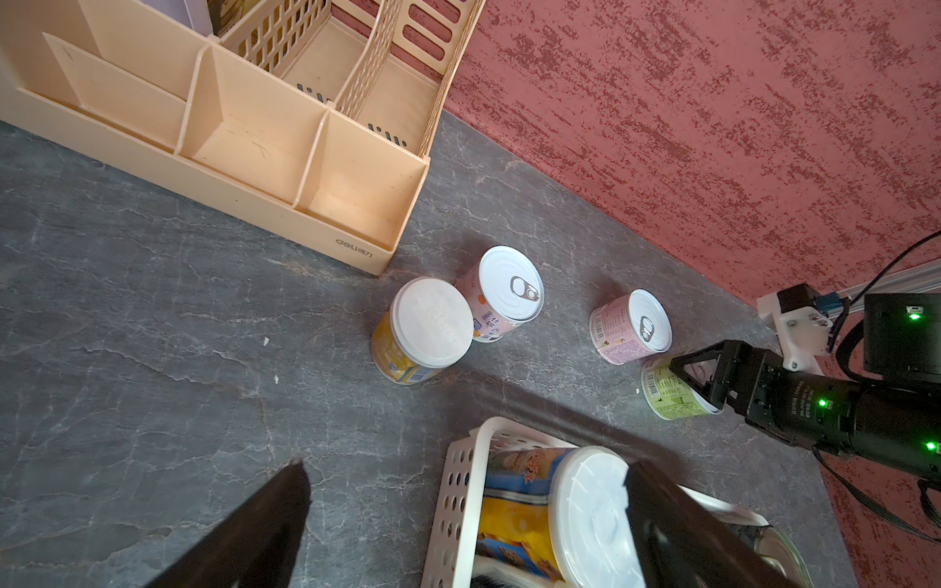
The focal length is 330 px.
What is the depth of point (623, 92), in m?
0.446
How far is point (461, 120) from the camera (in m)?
0.480
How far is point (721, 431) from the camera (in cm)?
48.7
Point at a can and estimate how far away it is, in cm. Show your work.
Location: (501, 286)
Edge pixels: (480, 260), (518, 326)
Size in the image = sqrt((518 - 480)**2 + (326 - 260)**2) = 76 px
Actual size ~ 6.7 cm
Distance = focal length * actual size / size in the image = 330 * 6.7 / 76 = 29.1 cm
